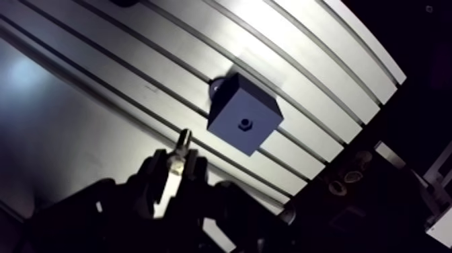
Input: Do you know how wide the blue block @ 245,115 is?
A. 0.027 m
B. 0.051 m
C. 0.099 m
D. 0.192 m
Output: C.
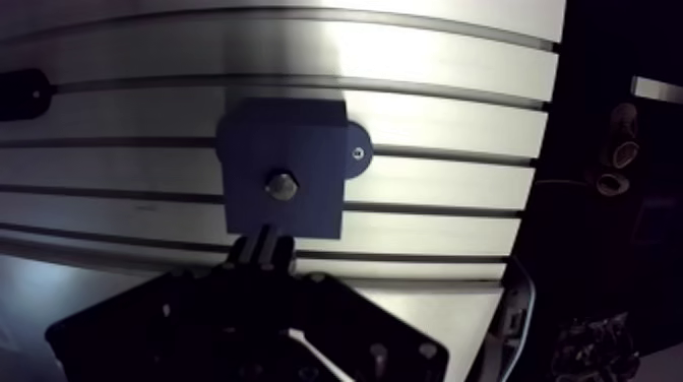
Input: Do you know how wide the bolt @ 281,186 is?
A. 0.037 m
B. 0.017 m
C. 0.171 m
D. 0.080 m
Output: B.
